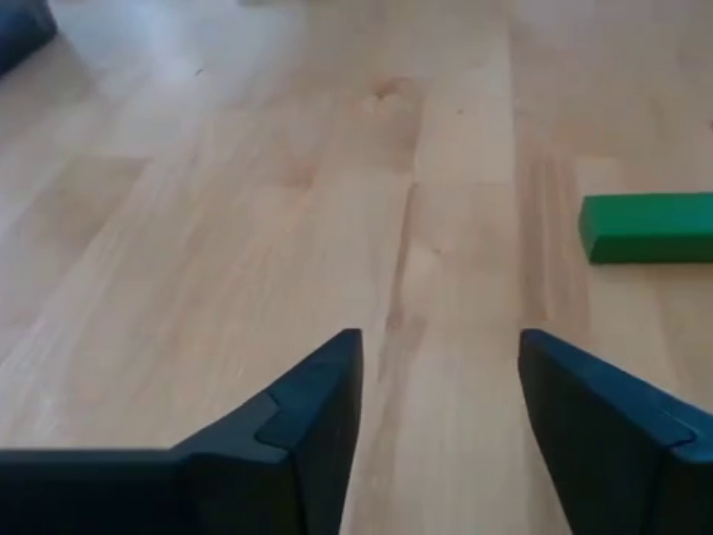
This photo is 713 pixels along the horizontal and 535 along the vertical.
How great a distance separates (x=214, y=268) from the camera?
203mm

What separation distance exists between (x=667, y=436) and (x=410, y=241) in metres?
0.146

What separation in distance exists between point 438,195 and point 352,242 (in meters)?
0.046

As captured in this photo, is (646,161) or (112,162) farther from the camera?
(112,162)

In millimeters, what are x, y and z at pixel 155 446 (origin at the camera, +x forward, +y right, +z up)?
(154, -63, -56)

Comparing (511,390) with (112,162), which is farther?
(112,162)

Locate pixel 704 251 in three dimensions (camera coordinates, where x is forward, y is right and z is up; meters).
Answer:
(0.165, 0.127, 0.006)

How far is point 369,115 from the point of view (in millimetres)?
266

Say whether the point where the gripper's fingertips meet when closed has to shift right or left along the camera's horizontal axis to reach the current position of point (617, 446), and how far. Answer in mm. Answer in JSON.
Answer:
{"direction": "right", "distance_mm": 17}

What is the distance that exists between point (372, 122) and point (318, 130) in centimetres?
2.9

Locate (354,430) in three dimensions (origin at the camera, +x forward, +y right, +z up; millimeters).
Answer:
(99, 0, -33)

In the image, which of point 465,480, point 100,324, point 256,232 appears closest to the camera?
point 465,480

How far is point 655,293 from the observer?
0.539 feet

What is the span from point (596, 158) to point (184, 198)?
19.6 centimetres

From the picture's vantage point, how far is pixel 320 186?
0.230 metres

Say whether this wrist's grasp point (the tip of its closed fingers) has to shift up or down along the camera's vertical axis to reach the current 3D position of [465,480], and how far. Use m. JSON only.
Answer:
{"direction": "down", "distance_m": 0.040}

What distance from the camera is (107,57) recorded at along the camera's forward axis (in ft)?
1.185

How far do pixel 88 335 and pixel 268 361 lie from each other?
2.90 inches

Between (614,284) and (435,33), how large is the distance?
0.753 feet

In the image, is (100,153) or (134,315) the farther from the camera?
(100,153)

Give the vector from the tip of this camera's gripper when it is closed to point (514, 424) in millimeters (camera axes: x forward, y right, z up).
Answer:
(33, 29, -27)

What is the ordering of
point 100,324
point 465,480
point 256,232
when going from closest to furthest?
point 465,480, point 100,324, point 256,232

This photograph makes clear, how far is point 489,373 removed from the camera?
15.4 cm

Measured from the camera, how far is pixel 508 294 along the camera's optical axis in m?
0.173

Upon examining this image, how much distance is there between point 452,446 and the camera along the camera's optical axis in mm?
140

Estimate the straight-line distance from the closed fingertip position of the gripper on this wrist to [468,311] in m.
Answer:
0.066

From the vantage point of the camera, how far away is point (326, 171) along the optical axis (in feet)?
0.776
